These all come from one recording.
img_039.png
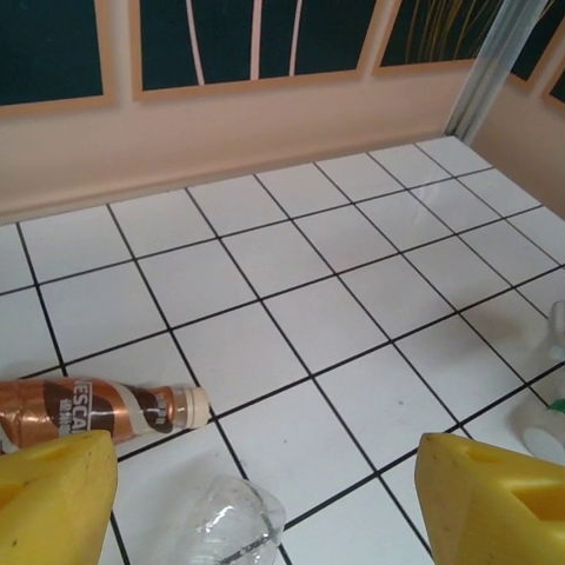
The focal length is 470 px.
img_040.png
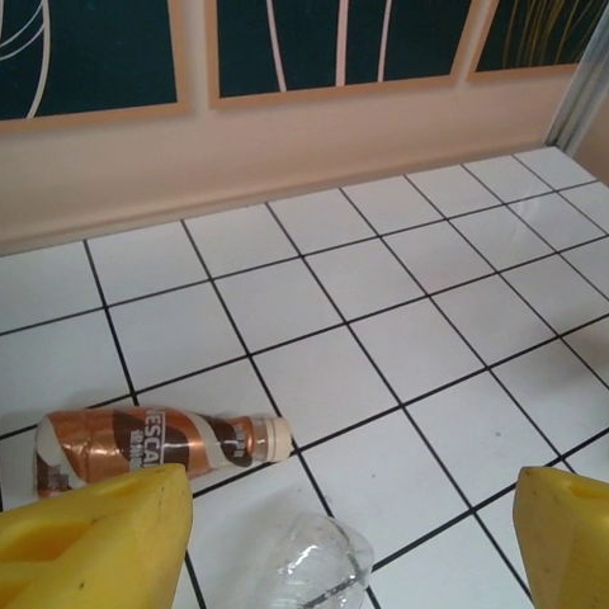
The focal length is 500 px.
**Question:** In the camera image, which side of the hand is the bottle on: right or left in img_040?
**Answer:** Left

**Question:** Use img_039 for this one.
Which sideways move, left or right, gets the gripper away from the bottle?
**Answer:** Right

